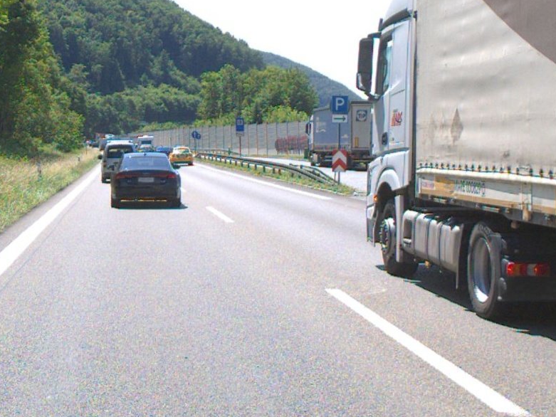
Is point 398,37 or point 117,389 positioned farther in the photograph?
point 398,37

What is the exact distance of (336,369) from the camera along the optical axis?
27.2 feet

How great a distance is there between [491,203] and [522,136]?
3.61 ft

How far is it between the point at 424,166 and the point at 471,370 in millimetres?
4992

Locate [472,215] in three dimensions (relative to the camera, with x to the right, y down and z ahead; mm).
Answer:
(2064, 58, 12732)

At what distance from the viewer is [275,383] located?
772cm

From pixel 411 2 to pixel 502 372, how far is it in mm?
6500

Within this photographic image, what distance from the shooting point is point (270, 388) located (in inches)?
298

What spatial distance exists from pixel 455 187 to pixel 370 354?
138 inches

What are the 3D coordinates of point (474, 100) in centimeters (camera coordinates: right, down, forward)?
(188, -100, 1143)

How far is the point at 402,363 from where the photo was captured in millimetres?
8709

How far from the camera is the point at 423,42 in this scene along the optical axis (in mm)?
13374

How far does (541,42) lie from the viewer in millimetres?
9734

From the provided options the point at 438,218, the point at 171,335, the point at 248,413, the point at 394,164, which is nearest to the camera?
the point at 248,413

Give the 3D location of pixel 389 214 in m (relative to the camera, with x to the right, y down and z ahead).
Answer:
(1.42, 0.07, 15.09)

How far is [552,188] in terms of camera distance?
9.56 m

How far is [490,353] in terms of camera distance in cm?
923

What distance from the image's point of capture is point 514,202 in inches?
417

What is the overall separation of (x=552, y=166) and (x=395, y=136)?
537cm

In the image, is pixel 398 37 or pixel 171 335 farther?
pixel 398 37

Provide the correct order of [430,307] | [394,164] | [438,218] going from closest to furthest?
[430,307], [438,218], [394,164]

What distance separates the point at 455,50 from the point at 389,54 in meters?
3.24

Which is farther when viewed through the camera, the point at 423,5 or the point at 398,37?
the point at 398,37
